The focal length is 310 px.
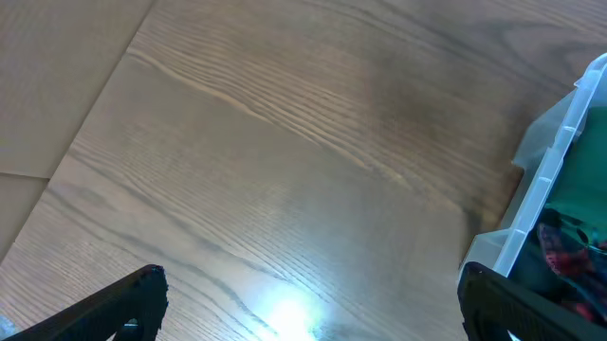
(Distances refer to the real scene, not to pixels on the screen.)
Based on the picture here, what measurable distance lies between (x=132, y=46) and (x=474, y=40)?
535mm

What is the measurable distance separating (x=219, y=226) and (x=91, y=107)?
0.305m

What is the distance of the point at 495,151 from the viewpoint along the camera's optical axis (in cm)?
39.9

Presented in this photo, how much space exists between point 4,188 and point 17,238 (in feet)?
0.288

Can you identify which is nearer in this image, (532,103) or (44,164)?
(532,103)

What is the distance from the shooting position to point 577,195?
28.3 cm

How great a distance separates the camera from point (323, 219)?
418 mm

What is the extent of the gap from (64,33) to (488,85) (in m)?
0.600

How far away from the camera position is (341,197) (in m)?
0.419

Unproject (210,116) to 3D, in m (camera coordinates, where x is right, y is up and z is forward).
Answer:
(-0.146, 0.084, 0.469)

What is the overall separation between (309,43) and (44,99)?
0.402 metres

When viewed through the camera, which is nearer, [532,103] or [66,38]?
[532,103]

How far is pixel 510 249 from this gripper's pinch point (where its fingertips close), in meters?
0.239

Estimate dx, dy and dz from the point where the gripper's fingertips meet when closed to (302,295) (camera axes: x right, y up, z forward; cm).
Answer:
(-0.4, -13.0, 31.1)

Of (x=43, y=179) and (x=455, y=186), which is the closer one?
(x=455, y=186)

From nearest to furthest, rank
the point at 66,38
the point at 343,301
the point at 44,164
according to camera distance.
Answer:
the point at 343,301 < the point at 66,38 < the point at 44,164

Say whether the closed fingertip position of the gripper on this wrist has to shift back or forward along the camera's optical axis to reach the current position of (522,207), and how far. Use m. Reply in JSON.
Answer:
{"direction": "forward", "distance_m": 0.171}

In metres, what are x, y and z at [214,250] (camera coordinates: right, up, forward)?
(-0.128, -0.112, 0.434)

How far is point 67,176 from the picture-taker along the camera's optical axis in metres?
0.490

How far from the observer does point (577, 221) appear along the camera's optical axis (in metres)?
0.298

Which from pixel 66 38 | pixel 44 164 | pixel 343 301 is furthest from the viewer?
pixel 44 164

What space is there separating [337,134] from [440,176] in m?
0.149

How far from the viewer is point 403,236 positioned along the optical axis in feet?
1.309

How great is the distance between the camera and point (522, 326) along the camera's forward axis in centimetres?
6.9

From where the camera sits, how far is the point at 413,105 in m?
0.425

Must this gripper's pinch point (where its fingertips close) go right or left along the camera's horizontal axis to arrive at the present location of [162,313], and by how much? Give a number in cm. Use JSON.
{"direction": "left", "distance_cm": 4.4}

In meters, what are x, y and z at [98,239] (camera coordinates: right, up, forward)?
(-0.316, -0.104, 0.465)
